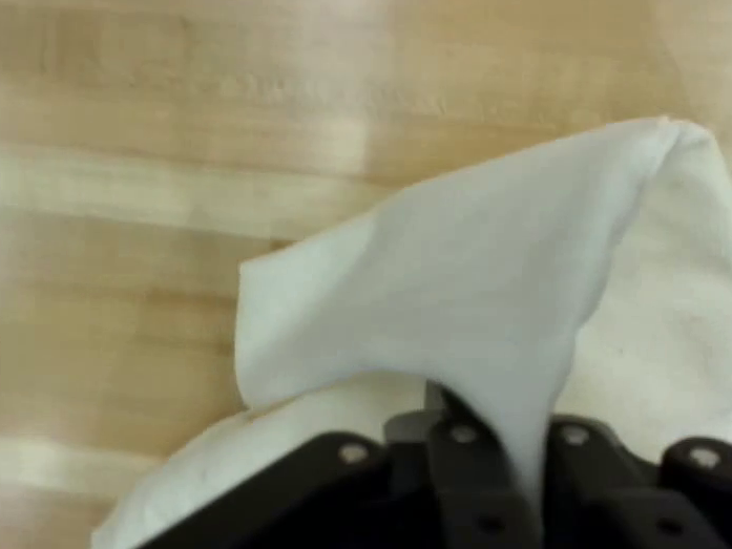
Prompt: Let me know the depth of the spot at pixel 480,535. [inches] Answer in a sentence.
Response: From where the picture was taken, the spot at pixel 480,535 is about 3.6 in away.

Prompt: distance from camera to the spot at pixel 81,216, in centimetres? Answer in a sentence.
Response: Relative to the camera, the spot at pixel 81,216 sits at a depth of 31.6 cm.

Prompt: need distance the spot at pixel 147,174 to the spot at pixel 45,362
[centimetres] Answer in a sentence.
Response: Measured in 3D, the distance from the spot at pixel 147,174 to the spot at pixel 45,362 is 10.1 cm.

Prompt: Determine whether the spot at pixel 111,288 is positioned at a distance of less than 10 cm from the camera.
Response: Nope

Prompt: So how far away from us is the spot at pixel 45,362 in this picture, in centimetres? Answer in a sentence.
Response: The camera sees the spot at pixel 45,362 at a depth of 33.7 cm.

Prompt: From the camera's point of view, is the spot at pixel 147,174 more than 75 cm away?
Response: Nope

